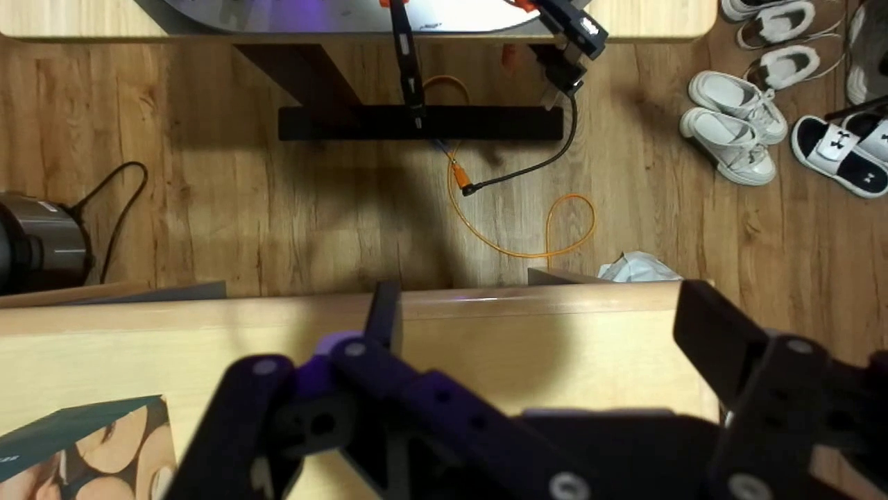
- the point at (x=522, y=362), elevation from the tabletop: 0.0 cm
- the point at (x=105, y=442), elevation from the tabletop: 9.6 cm
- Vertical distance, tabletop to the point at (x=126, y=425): 6.8 cm
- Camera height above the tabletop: 49.2 cm
